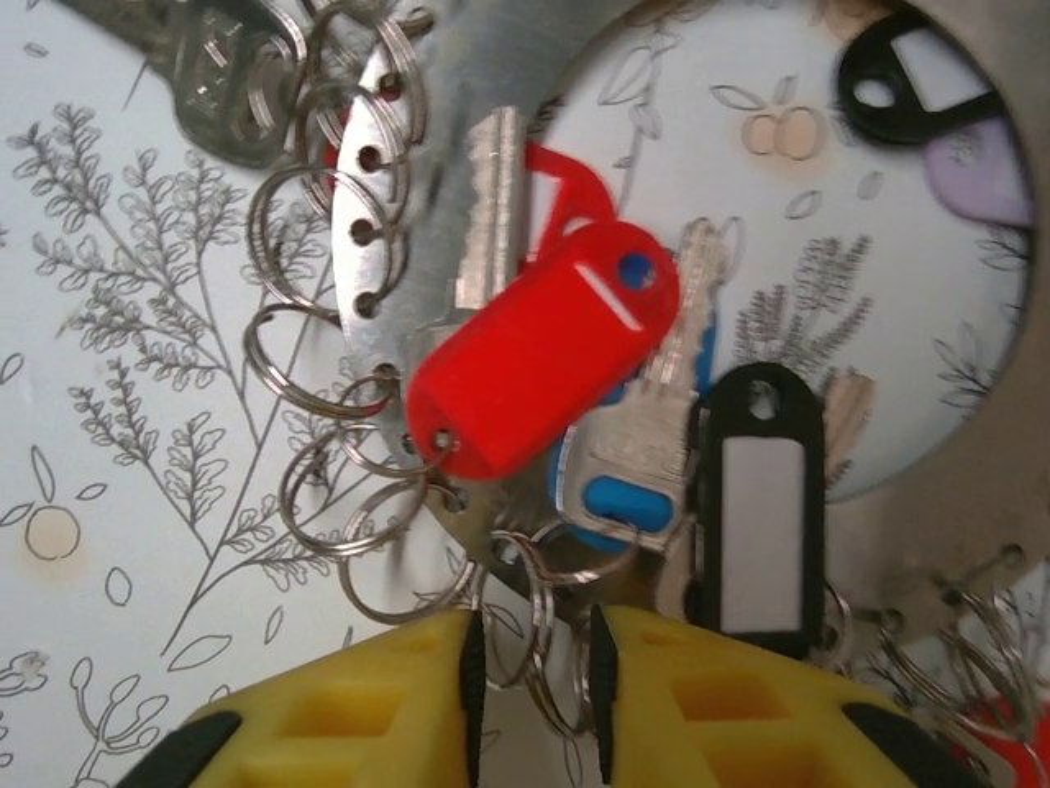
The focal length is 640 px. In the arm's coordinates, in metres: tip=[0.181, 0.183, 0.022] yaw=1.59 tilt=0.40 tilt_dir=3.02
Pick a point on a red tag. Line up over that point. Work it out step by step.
Red tag: pixel (542, 352)
Going straight down, the gripper lands at: (532, 604)
Gap right in the image ≈ 0.001 m
Gap up in the image ≈ 0.042 m
Image right, in the arm's axes = (cos(yaw), sin(yaw)) = (cos(1.59), sin(1.59)) = (-0.019, 1.000)
Image up, in the arm's axes = (-sin(yaw), cos(yaw)) = (-1.000, -0.019)
Move = gap right · image right + gap up · image up = 0.001 · (-0.019, 1.000) + 0.042 · (-1.000, -0.019) = (-0.042, 0.000) m
Goal = tip + move = (0.181, 0.183) + (-0.042, 0.000) = (0.139, 0.183) m
Length of the move = √((-0.042)² + 0.000²) = 0.042 m
Lined up before the move (within 0.02 m)? 0.042 ≥ 0.02, so no
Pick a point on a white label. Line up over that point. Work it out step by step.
White label: pixel (753, 511)
Going straight down, the gripper lands at: (532, 604)
Gap right in the image ≈ 0.034 m
Gap up in the image ≈ 0.017 m
Image right, in the arm's axes = (cos(yaw), sin(yaw)) = (cos(1.59), sin(1.59)) = (-0.019, 1.000)
Image up, in the arm's axes = (-sin(yaw), cos(yaw)) = (-1.000, -0.019)
Move = gap right · image right + gap up · image up = 0.034 · (-0.019, 1.000) + 0.017 · (-1.000, -0.019) = (-0.018, 0.034) m
Goal = tip + move = (0.181, 0.183) + (-0.018, 0.034) = (0.163, 0.217) m
Length of the move = √((-0.018)² + 0.034²) = 0.038 m
Lined up before the move (within 0.02 m)? 0.038 ≥ 0.02, so no
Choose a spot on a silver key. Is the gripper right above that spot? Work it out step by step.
Silver key: pixel (215, 84)
Going straight down, the gripper lands at: (532, 604)
Gap right in the image ≈ -0.050 m
Gap up in the image ≈ 0.086 m
Image right, in the arm's axes = (cos(yaw), sin(yaw)) = (cos(1.59), sin(1.59)) = (-0.019, 1.000)
Image up, in the arm's axes = (-sin(yaw), cos(yaw)) = (-1.000, -0.019)
Move = gap right · image right + gap up · image up = -0.050 · (-0.019, 1.000) + 0.086 · (-1.000, -0.019) = (-0.085, -0.052) m
Goal = tip + move = (0.181, 0.183) + (-0.085, -0.052) = (0.096, 0.131) m
Length of the move = √((-0.085)² + (-0.052)²) = 0.100 m
Lined up (within 0.02 m)? 0.100 ≥ 0.02, so no
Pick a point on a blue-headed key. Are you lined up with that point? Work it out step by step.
Blue-headed key: pixel (632, 483)
Going straight down, the gripper lands at: (532, 604)
Gap right in the image ≈ 0.015 m
Gap up in the image ≈ 0.022 m
Image right, in the arm's axes = (cos(yaw), sin(yaw)) = (cos(1.59), sin(1.59)) = (-0.019, 1.000)
Image up, in the arm's axes = (-sin(yaw), cos(yaw)) = (-1.000, -0.019)
Move = gap right · image right + gap up · image up = 0.015 · (-0.019, 1.000) + 0.022 · (-1.000, -0.019) = (-0.022, 0.015) m
Goal = tip + move = (0.181, 0.183) + (-0.022, 0.015) = (0.159, 0.198) m
Length of the move = √((-0.022)² + 0.015²) = 0.027 m
Lined up (within 0.02 m)? 0.027 ≥ 0.02, so no
